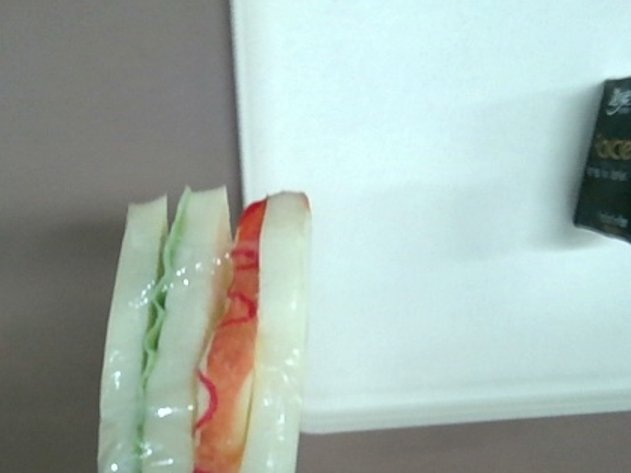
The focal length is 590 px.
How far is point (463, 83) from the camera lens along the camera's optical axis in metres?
0.294

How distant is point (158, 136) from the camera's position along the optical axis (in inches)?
11.23

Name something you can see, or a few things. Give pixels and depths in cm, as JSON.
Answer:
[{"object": "sandwich", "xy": [205, 401], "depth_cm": 11.5}, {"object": "tray", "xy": [438, 100], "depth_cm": 29.4}]

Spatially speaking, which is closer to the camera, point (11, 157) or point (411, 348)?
point (11, 157)

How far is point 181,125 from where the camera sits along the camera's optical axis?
0.285 metres

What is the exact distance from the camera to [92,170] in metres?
0.284

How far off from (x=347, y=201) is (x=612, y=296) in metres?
0.155

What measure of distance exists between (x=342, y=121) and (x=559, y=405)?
20.2cm

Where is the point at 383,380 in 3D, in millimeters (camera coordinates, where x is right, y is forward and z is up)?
(37, 320, -79)

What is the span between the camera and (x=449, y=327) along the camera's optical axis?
31.7cm

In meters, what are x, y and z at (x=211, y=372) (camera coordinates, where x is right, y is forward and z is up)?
(-0.022, 0.118, -0.028)

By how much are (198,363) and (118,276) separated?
0.104 feet

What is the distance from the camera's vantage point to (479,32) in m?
0.290

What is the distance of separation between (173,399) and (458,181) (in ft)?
0.724

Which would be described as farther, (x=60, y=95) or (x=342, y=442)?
(x=342, y=442)

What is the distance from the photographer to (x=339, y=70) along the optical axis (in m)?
0.286

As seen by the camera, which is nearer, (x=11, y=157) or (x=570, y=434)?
(x=11, y=157)

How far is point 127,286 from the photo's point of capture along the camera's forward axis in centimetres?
13.3
